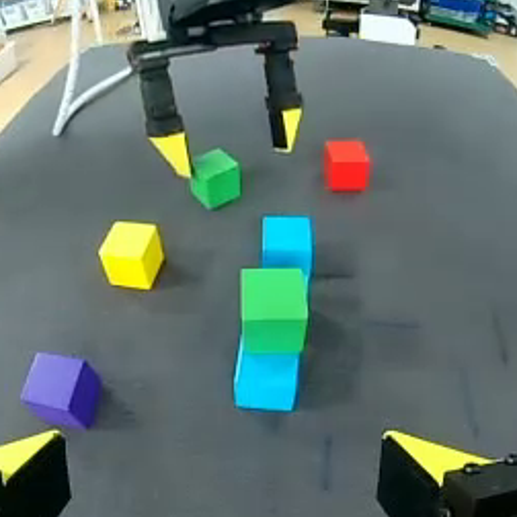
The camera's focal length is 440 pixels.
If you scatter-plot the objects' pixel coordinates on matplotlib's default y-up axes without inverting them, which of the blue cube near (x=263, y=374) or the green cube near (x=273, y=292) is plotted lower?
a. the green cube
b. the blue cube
a
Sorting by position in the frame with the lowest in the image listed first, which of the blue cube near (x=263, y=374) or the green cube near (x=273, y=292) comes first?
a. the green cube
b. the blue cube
b
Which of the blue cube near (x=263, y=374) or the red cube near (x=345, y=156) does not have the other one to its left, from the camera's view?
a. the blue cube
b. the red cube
a
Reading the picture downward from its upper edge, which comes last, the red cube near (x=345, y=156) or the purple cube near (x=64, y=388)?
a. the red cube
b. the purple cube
b
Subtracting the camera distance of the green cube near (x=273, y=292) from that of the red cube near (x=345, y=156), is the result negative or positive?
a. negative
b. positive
b
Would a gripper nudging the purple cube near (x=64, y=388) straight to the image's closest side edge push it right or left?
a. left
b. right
a
